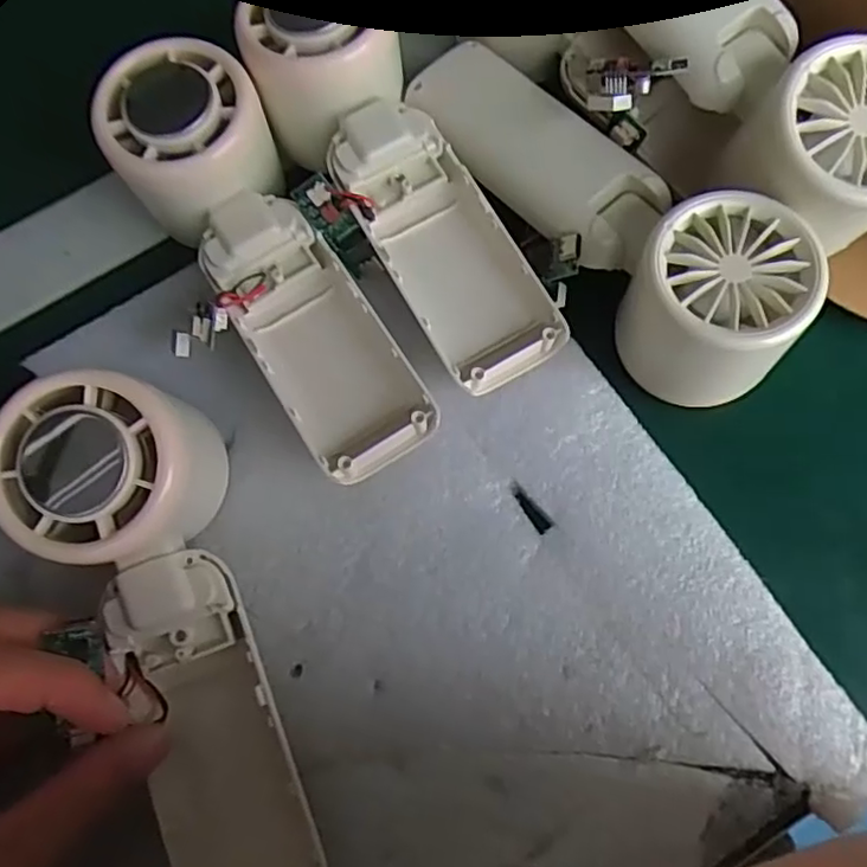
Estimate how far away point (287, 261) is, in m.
0.23
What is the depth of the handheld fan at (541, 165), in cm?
25.3
